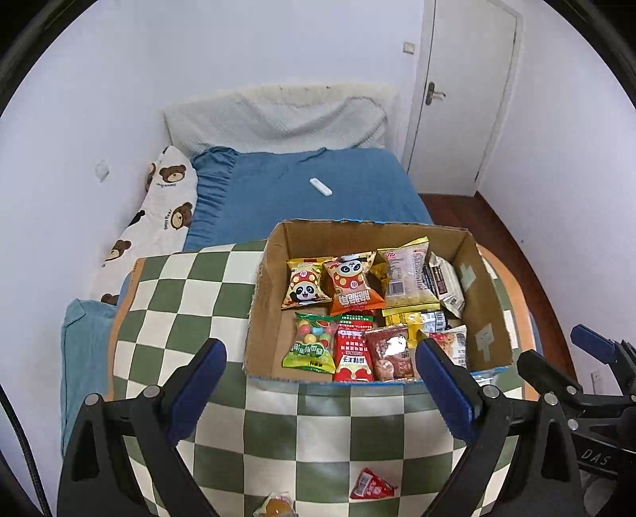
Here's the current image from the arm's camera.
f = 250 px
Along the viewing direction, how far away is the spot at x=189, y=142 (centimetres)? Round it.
136 cm
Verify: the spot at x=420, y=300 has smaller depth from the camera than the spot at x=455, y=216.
yes
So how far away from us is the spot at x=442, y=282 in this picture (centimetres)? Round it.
38 cm
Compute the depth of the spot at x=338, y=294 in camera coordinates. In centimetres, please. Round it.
37 cm
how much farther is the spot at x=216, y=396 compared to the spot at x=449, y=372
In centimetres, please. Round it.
24 cm
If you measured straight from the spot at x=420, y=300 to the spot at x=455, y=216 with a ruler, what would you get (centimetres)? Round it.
196 cm
